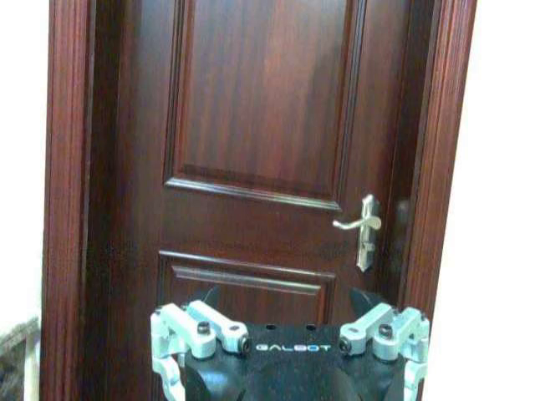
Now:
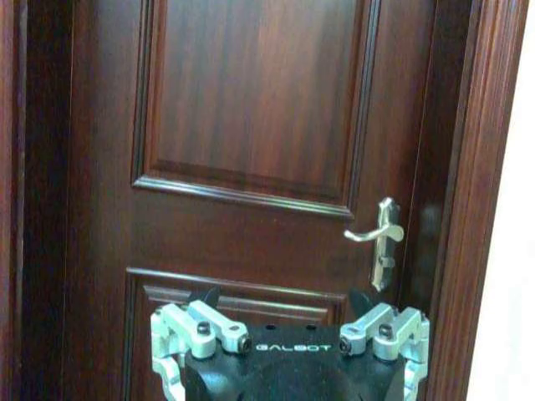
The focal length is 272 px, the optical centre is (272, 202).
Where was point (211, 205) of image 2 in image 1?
[226, 200]
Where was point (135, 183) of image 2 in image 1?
[166, 183]
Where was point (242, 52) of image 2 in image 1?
[251, 78]
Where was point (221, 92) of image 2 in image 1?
[234, 110]
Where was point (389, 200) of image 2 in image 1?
[370, 196]
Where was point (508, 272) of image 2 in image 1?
[463, 253]
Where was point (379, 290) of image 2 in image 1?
[363, 270]
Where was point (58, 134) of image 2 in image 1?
[109, 145]
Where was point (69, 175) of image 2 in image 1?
[115, 176]
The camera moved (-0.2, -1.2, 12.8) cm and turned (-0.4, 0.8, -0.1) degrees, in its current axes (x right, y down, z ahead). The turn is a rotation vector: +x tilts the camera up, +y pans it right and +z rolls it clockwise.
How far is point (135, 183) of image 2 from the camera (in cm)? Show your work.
In image 1: (166, 183)
Lens distortion: small
Without the rotation = (166, 183) rotated by (0.4, -0.8, 0.1) degrees = (162, 181)
Shift in x = 162 - 135 = 27 px
Pixels from centre = 162 - 272 = -110 px
Depth = (focal length * move right - pixels from centre * move ahead) / shift = (272 * (-0.2) - (-110) * 12.8) / 27 = (-54.4 - (-1408)) / 27 = 1353.6 / 27 = 50.1 cm
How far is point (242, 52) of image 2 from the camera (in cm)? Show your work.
In image 1: (251, 78)
Lens distortion: small, but non-square pixels can throw off triangulation
Estimated depth ≈ 50.9 cm
